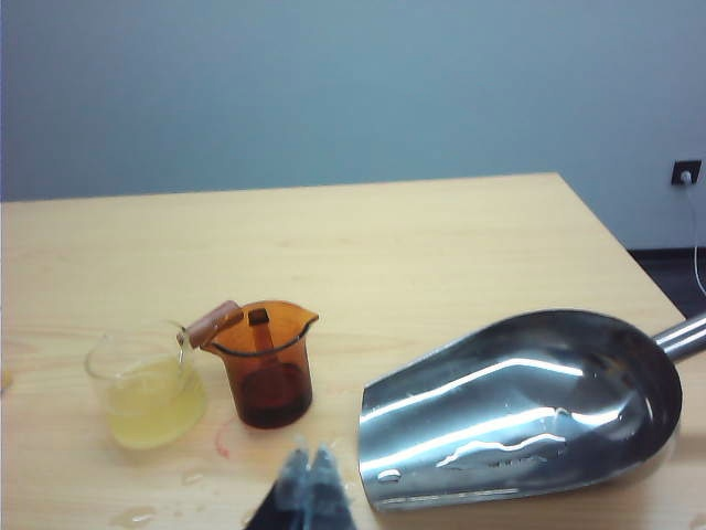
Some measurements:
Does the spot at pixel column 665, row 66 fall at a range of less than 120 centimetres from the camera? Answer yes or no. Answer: no
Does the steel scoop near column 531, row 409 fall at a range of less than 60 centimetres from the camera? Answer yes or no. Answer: yes
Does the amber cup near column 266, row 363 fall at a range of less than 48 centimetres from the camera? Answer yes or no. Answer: yes
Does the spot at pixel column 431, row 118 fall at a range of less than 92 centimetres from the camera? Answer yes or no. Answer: no
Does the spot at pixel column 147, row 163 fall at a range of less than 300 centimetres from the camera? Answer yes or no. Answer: yes
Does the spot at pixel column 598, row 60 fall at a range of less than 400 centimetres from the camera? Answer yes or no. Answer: yes
